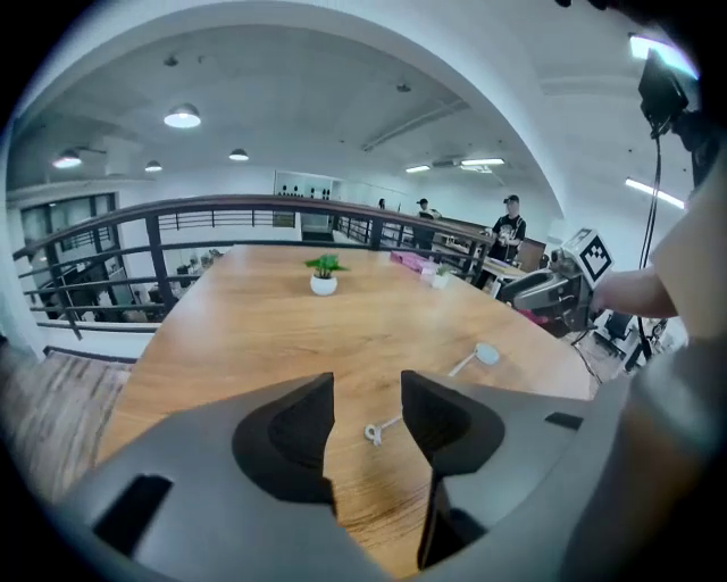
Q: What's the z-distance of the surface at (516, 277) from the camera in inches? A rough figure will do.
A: 60
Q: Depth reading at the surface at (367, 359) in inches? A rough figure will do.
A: 10
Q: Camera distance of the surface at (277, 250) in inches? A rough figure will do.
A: 27
